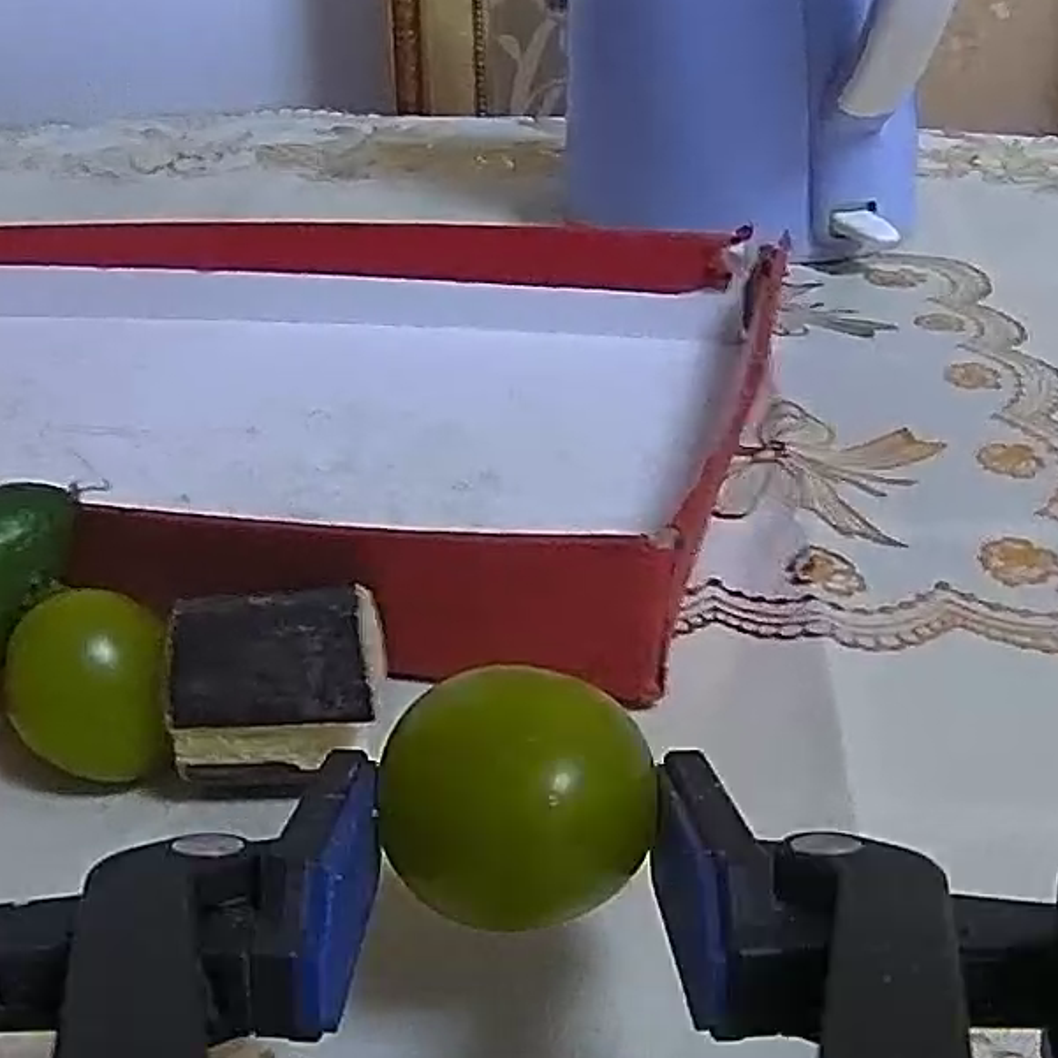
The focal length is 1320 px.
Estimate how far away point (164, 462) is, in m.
0.341
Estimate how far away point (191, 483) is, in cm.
32.9
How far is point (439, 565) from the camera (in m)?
0.235
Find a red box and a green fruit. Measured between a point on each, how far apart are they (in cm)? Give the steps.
Red box: at (493, 428), depth ~ 35.0 cm
Green fruit: at (513, 793), depth ~ 12.8 cm
Offset across the image ~ 4.3 cm
Depth offset = 35.0 - 12.8 = 22.2 cm
Straight-line distance = sqrt(offset across the image**2 + depth offset**2) = sqrt(4.3**2 + 22.2**2) = 22.6 cm
